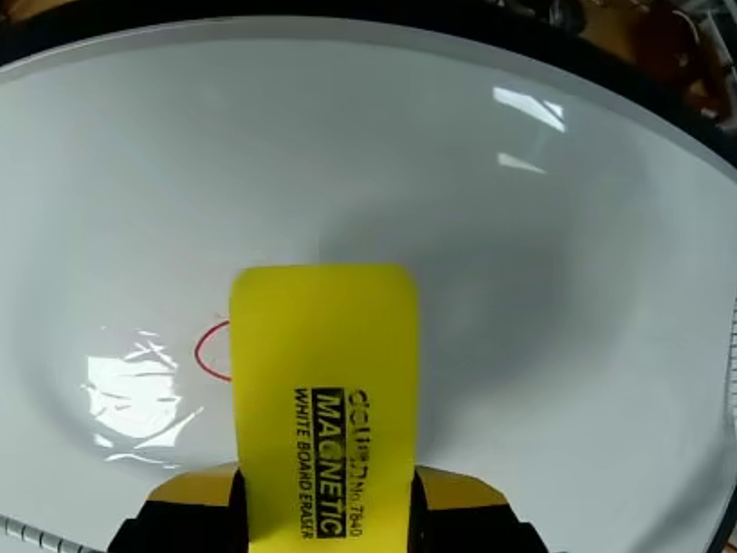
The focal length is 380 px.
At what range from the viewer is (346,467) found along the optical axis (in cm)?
8.3

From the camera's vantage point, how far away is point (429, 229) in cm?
16.8

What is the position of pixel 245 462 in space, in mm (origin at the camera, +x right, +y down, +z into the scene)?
(-29, 45, 82)

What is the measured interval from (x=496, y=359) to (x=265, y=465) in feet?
0.409

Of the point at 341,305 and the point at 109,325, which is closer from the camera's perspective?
the point at 341,305

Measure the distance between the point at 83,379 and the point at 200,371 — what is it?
64mm

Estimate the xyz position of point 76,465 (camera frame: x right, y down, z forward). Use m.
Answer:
(-0.150, 0.097, 0.136)

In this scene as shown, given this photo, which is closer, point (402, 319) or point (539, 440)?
point (402, 319)

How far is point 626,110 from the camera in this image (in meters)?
0.193

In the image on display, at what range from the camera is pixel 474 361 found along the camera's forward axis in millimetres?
170

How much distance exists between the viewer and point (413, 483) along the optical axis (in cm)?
8.8

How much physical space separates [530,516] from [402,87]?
24.2 cm

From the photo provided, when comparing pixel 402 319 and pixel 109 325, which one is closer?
pixel 402 319

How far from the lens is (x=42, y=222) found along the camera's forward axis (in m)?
0.138

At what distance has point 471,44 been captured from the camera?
0.175 m

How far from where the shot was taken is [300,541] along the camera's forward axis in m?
0.080

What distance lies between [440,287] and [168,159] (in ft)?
0.447
